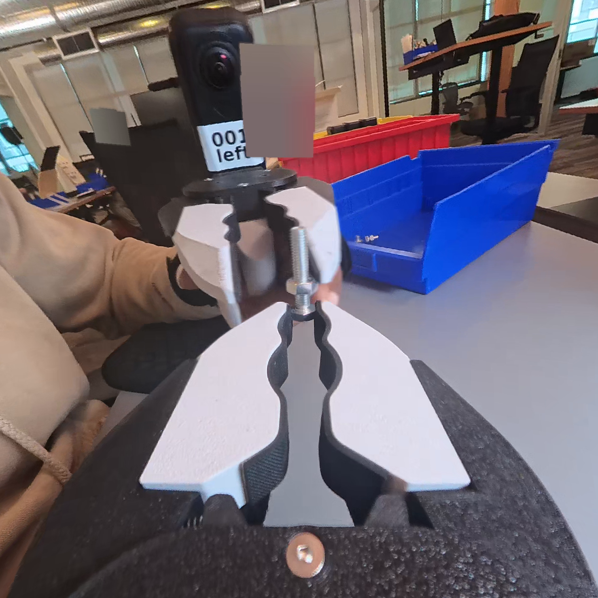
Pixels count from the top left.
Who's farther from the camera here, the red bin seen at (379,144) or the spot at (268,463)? The red bin seen at (379,144).
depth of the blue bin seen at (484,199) 363 millimeters.
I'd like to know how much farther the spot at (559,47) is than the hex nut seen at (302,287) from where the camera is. 4271 millimeters.
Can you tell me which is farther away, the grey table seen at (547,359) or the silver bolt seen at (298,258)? The grey table.
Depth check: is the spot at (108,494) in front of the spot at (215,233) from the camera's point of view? Yep.
